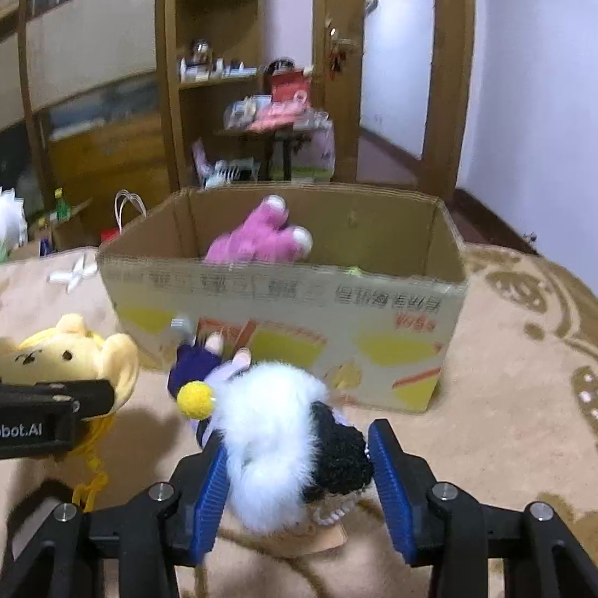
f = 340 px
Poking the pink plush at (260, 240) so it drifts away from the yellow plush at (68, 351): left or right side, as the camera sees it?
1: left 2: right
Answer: 1
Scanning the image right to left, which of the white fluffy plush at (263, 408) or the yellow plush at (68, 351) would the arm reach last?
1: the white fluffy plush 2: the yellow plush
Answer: 2
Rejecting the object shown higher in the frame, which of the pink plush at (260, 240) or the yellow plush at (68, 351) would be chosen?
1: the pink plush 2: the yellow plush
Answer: 2
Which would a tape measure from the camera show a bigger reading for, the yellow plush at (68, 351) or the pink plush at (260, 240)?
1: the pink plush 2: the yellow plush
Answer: 1
